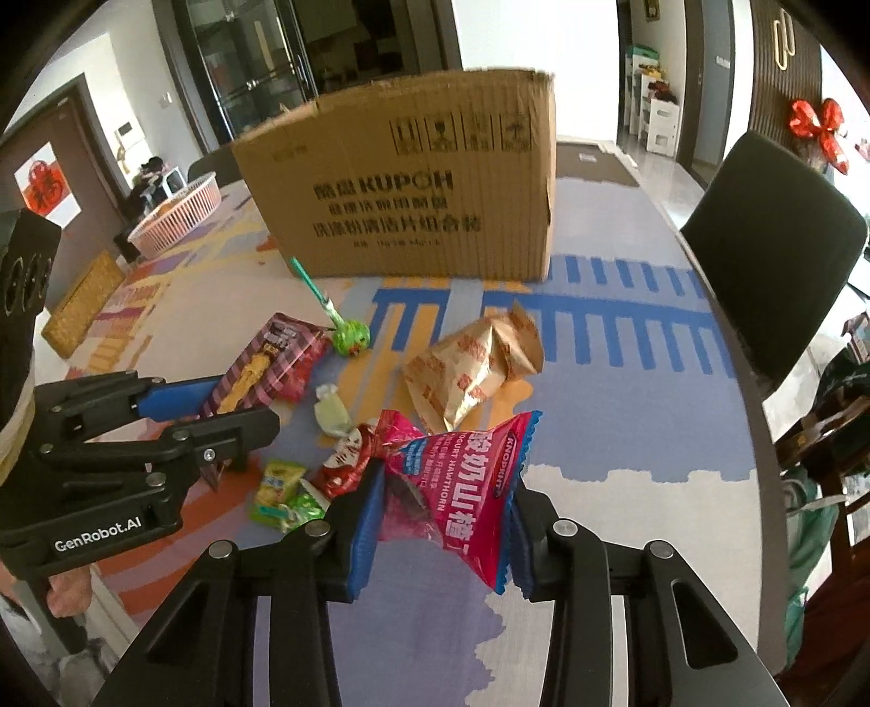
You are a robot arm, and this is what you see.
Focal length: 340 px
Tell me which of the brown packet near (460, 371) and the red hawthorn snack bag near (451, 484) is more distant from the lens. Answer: brown packet
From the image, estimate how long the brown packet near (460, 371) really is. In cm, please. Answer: 8.0
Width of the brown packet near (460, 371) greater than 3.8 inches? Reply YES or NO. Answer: NO
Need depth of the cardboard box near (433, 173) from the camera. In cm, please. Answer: 18.1
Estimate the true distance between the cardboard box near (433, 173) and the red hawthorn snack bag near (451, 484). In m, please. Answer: 0.179
